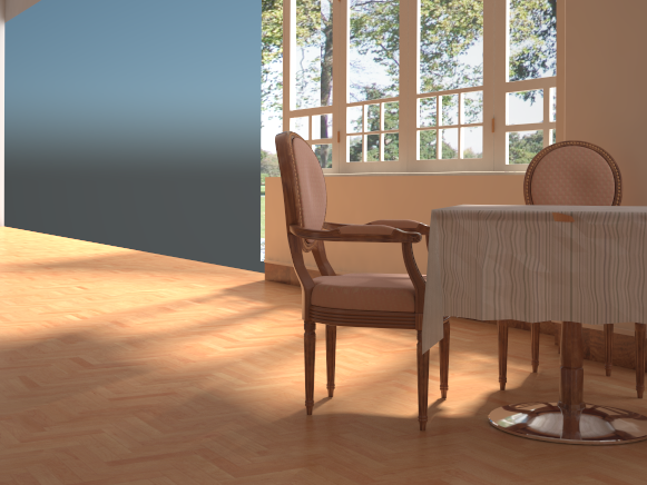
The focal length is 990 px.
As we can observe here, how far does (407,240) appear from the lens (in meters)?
3.02

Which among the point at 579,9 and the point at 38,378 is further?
the point at 579,9

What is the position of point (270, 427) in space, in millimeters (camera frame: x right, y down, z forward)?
(-165, 568, 3069)

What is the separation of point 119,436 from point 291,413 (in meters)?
0.59

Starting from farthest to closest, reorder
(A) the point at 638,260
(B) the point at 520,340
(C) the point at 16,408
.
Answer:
(B) the point at 520,340 → (C) the point at 16,408 → (A) the point at 638,260

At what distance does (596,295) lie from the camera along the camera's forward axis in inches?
107

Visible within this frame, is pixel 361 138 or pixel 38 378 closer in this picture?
pixel 38 378

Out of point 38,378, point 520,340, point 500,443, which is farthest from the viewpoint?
point 520,340

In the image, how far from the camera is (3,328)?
16.6 ft

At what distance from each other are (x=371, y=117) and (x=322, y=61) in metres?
0.79

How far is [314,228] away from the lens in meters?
3.35

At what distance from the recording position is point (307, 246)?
3.34 m

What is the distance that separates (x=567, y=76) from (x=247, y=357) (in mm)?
1861

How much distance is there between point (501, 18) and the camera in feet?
17.8

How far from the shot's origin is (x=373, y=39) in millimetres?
6567

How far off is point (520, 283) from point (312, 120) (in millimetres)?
4672

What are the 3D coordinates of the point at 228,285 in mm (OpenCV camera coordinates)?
(-696, 313, 7272)

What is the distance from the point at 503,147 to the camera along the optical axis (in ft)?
17.9

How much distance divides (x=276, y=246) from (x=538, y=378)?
3854mm

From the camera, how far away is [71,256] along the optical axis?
32.8 ft

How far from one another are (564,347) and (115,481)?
1.44m

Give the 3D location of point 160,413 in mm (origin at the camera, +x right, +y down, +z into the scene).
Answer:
(-530, 556, 3244)

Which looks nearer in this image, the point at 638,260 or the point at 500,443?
the point at 638,260
